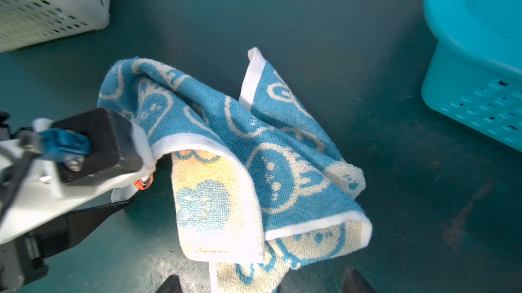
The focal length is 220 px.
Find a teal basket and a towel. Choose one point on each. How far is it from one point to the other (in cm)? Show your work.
Teal basket: pixel (497, 94), depth ≈ 12.9 cm
Towel: pixel (266, 186), depth ≈ 17.1 cm
Difference in the image plane ≈ 14.1 cm
Depth difference = 17.1 − 12.9 = 4.2 cm
Straight-line distance = √(difference in the image plane² + depth difference²) = √(14.1² + 4.2²) = 14.7 cm
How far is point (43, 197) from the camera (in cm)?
11.9
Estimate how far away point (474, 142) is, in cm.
17.3
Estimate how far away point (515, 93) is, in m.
0.121
